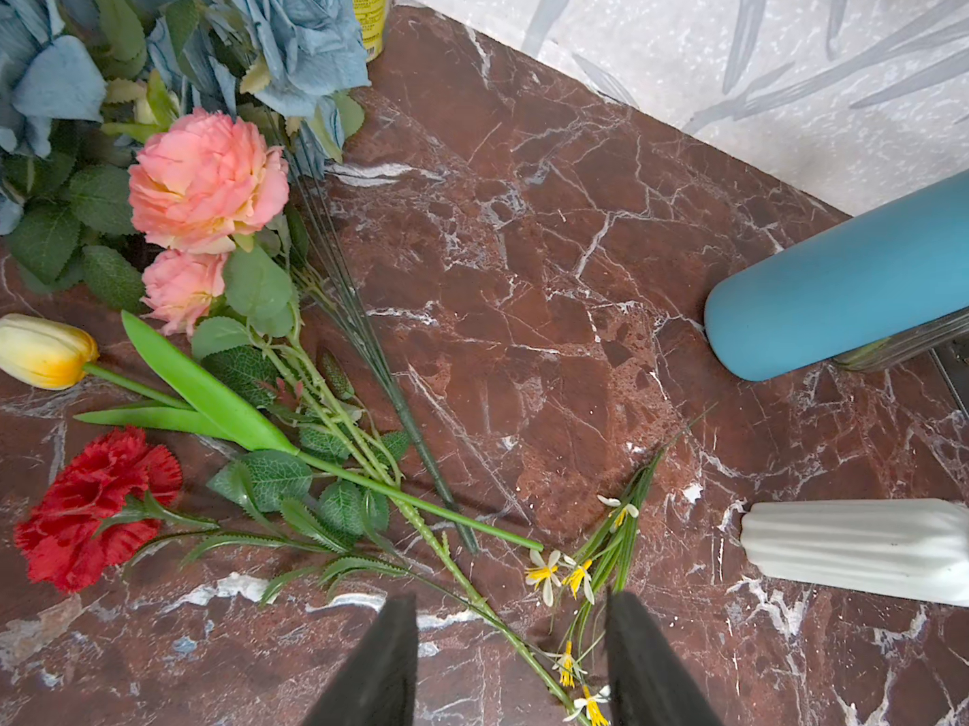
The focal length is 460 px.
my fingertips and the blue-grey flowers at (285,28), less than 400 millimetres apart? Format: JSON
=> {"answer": true}
